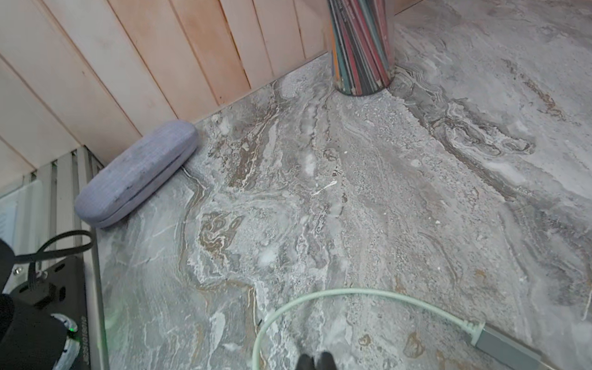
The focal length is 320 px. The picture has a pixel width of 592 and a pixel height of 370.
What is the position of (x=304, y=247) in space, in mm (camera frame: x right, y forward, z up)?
(8, 288, -53)

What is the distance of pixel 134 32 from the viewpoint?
0.461 meters

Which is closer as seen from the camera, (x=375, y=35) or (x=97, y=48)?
(x=375, y=35)

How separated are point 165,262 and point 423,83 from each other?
36.1cm

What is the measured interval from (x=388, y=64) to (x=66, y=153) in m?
0.490

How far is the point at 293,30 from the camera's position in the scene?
564 millimetres

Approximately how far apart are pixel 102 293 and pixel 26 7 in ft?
1.113

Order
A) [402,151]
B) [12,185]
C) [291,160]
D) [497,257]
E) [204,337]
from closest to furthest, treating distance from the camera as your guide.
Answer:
[497,257], [204,337], [402,151], [291,160], [12,185]

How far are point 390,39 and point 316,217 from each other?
0.773 feet

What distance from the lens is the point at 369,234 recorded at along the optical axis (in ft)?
0.916

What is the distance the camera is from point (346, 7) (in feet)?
1.138

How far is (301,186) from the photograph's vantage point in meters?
0.338

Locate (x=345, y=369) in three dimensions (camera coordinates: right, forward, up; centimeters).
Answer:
(3.5, 21.6, -12.1)

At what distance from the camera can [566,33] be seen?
15.40 inches

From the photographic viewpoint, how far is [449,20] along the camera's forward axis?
1.581 feet

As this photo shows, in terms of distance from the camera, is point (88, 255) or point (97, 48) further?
point (97, 48)

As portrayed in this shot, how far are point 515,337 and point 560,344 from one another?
1.00 inches

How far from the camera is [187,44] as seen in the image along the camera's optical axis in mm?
500

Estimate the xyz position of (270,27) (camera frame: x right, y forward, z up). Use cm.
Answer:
(-4.3, 54.2, 25.1)

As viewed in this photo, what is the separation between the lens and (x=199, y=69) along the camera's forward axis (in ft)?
1.730

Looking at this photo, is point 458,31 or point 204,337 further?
point 458,31

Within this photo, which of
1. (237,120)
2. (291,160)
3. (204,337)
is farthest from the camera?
(237,120)

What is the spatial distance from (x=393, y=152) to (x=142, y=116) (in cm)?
40.6
